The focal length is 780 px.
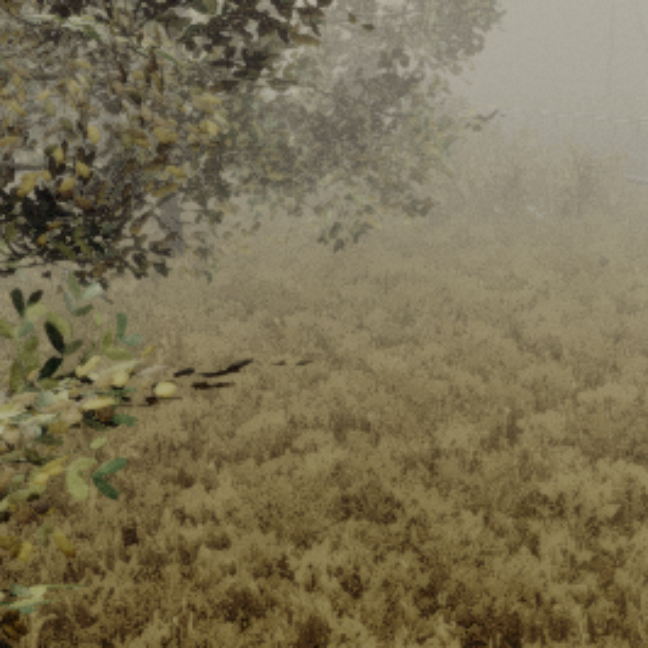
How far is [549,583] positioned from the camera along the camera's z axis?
5975mm

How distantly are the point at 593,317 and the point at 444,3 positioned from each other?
6.41 metres

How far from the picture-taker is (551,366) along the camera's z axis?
9.47m

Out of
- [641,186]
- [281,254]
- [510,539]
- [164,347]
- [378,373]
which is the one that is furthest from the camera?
[641,186]

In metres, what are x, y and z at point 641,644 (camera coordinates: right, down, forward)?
(2.07, 2.08, 5.47)

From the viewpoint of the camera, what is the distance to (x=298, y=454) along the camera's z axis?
845cm

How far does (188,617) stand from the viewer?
592 cm

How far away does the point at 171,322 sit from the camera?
1187 centimetres

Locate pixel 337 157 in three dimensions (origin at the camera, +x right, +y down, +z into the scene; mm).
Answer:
(203, -2965, 13513)

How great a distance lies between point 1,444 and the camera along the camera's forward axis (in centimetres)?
857

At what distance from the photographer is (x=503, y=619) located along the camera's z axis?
19.3 ft

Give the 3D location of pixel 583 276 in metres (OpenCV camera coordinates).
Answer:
(4.24, -0.84, 13.11)

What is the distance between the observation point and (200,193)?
9677mm

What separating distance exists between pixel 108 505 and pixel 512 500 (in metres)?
3.87

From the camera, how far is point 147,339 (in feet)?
38.6

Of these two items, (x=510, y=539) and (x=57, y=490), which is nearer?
(x=510, y=539)

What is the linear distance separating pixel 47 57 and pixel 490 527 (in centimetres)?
535

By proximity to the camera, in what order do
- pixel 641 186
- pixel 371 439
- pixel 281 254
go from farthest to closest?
1. pixel 641 186
2. pixel 281 254
3. pixel 371 439

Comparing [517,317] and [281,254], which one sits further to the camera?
[281,254]

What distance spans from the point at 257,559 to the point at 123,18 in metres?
4.48

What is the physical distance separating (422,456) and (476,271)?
287 inches

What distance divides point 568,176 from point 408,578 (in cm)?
1524

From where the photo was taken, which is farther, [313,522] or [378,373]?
[378,373]
